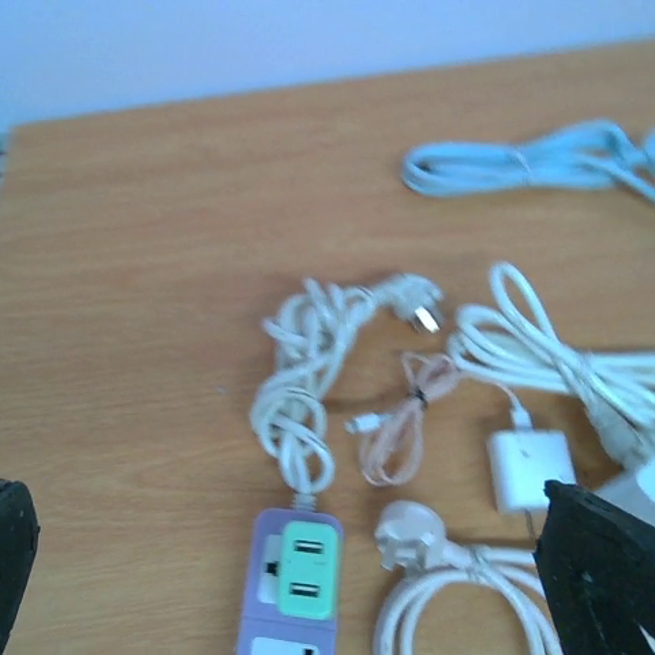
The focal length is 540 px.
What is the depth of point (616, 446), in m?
0.300
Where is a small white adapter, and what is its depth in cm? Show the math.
Pixel: (527, 457)
Opposite edges: (493, 475), (571, 462)
Apparent size = sqrt((571 - 493)**2 + (475 - 462)**2) = 79 px
Real size ~ 4.3 cm
Depth = focal length * real size / apparent size = 540 * 4.3 / 79 = 29.4 cm
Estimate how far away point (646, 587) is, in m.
0.065
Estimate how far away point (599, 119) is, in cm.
45.6
